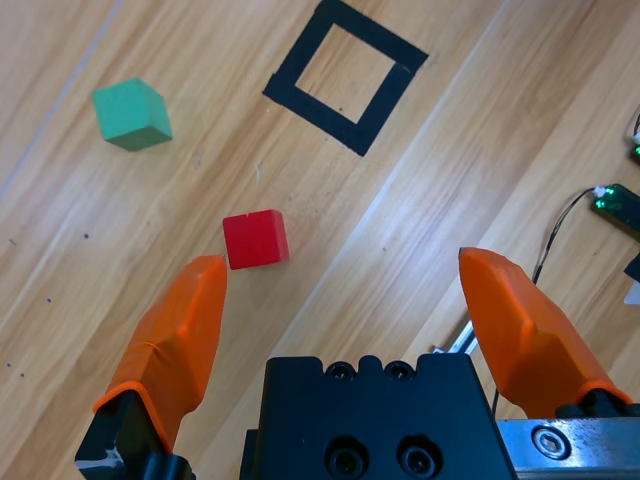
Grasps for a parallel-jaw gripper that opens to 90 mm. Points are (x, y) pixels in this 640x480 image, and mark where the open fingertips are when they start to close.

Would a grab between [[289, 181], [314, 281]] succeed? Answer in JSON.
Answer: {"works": false, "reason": "slips"}

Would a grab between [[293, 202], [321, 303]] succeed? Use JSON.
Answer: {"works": false, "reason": "slips"}

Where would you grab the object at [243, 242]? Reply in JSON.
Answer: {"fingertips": [[223, 246], [298, 233]]}

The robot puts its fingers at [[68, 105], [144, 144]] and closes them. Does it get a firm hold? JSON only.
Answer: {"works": false, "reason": "finger_hits_object"}

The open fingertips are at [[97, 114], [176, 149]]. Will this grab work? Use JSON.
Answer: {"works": true}

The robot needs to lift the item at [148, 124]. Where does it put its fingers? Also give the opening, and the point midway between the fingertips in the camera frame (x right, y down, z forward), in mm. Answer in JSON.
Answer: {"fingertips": [[127, 76], [157, 166]], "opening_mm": 83, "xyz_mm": [-150, -104, 332]}

